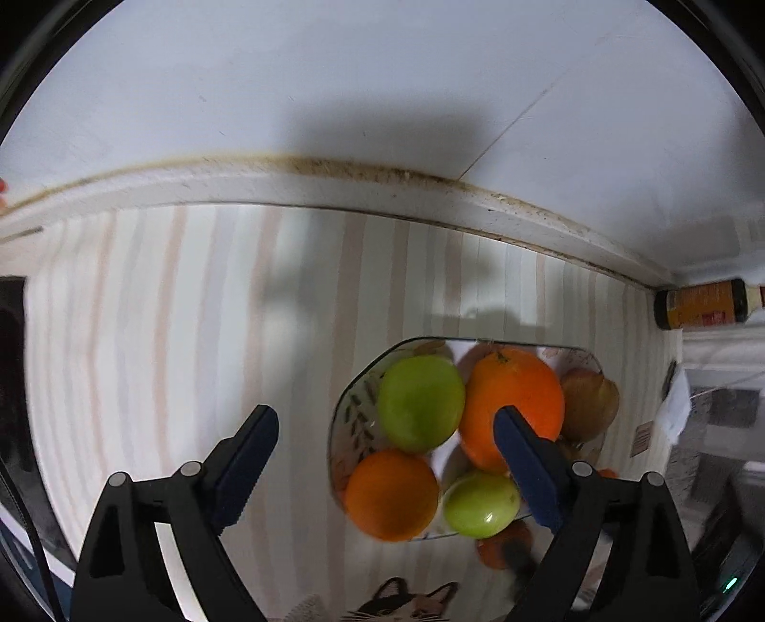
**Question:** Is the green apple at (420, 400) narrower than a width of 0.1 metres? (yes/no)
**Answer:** Yes.

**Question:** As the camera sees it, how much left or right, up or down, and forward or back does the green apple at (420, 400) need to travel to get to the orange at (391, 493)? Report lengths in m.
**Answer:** 0.015 metres to the left; 0.051 metres down; 0.011 metres back.

